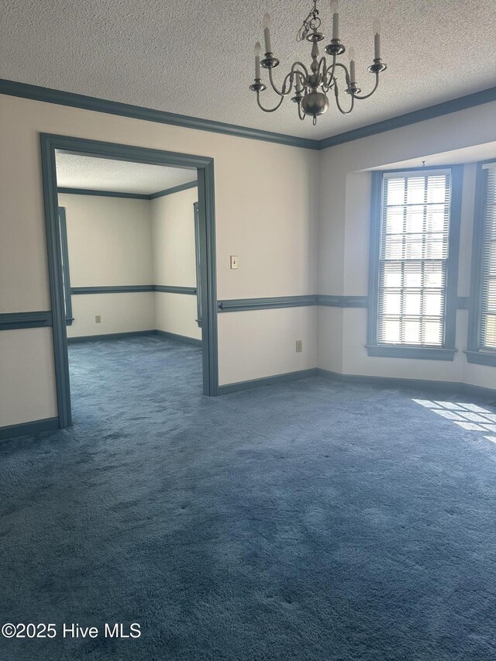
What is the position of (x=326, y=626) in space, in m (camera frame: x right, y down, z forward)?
(0.28, 1.04, 1.63)

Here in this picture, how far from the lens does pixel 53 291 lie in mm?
3547

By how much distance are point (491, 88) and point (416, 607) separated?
3598mm

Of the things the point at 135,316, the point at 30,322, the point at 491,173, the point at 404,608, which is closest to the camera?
the point at 404,608

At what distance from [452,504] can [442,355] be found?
2351 millimetres

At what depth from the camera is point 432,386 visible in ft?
15.1

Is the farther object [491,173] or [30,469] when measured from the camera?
[491,173]

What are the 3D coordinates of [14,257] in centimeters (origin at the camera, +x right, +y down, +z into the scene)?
(-170, -53, 337)

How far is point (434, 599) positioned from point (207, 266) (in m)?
3.26

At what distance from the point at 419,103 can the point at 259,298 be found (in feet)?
7.30

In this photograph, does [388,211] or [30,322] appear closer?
[30,322]

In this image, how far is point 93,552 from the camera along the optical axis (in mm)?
2076

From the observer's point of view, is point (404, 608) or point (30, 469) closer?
point (404, 608)

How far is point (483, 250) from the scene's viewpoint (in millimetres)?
4207

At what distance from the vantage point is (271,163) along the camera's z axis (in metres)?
4.69

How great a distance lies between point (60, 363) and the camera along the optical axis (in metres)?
3.62

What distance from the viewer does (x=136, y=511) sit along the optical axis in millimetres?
2400

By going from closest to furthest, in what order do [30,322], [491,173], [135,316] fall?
1. [30,322]
2. [491,173]
3. [135,316]

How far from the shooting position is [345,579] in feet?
6.14

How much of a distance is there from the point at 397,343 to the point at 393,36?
112 inches

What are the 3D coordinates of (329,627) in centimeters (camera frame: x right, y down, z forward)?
(29, 104, 162)

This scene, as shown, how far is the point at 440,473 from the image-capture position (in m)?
2.78

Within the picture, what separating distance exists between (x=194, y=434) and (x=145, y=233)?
576 centimetres
